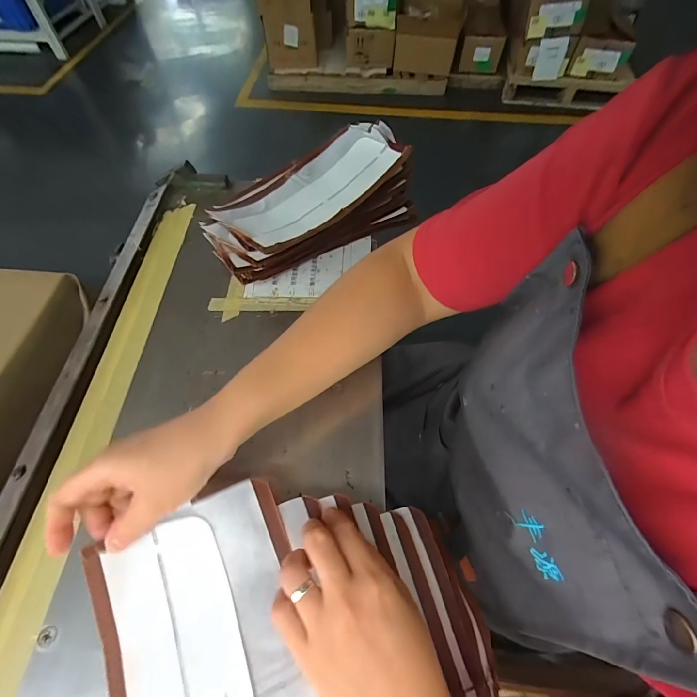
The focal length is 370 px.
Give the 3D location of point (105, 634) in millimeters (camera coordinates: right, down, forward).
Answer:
(-154, 182, 233)

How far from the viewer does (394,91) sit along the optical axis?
85.10 inches

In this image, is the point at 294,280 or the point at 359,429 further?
the point at 294,280

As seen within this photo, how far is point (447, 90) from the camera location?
2.038 m

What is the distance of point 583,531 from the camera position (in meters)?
0.184

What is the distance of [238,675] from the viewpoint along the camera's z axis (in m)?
0.226

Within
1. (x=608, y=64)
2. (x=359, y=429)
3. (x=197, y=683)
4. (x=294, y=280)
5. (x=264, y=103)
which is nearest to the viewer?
(x=197, y=683)

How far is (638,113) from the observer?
0.580ft

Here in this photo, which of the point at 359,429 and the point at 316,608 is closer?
the point at 316,608

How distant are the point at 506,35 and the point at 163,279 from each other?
2.209 meters

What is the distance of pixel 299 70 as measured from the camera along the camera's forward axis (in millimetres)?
2268

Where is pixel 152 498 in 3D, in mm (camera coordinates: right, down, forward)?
(-121, 93, 227)

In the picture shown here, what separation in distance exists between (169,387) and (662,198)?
1.816ft

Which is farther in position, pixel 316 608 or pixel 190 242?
pixel 190 242

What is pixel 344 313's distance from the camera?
0.924 ft

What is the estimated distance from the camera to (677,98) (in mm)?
164

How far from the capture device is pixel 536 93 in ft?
6.499

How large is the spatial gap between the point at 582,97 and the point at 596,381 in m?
2.518

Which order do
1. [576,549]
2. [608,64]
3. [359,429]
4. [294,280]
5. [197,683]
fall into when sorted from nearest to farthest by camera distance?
[576,549], [197,683], [359,429], [294,280], [608,64]

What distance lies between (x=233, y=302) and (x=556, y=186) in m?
0.317

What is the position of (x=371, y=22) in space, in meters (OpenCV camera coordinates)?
(0.104, -1.508, 1.691)

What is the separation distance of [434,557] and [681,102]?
1.003 ft

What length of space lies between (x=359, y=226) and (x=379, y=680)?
41.2 centimetres
